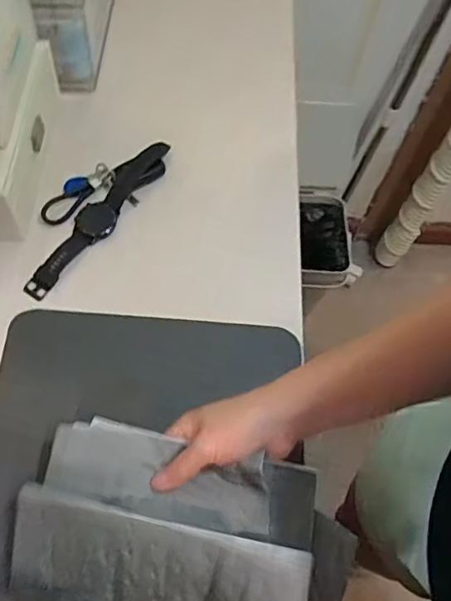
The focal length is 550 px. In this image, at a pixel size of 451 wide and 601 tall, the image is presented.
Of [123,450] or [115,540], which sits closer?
[115,540]

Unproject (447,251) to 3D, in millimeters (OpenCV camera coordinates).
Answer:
(572, -125, 1555)

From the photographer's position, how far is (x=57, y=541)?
1.331 ft

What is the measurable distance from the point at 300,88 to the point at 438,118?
1.011ft

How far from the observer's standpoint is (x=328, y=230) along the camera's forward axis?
3.869 ft

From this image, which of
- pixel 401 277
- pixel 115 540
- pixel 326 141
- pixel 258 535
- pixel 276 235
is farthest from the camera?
pixel 401 277

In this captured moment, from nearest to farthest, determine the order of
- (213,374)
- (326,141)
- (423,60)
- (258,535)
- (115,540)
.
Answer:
1. (115,540)
2. (258,535)
3. (213,374)
4. (423,60)
5. (326,141)

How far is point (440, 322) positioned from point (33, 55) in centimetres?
52.4

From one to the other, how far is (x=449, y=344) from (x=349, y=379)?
7.1cm

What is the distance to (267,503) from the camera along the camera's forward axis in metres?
0.43

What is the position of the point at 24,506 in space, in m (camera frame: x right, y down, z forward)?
(-0.164, 0.168, 0.421)

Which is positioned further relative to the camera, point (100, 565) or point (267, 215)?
point (267, 215)

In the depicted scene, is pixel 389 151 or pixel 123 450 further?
pixel 389 151

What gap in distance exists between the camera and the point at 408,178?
1.35 meters

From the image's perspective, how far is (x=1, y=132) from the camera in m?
0.54

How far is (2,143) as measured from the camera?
54.6cm

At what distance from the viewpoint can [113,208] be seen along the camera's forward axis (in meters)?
0.61

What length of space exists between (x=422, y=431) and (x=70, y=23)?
0.57 m

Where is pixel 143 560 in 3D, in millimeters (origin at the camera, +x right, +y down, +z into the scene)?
(-58, 182, 371)

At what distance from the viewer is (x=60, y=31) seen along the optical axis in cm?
62.4

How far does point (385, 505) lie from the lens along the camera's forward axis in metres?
0.56

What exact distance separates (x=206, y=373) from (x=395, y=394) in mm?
222

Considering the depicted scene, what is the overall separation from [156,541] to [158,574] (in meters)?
0.02
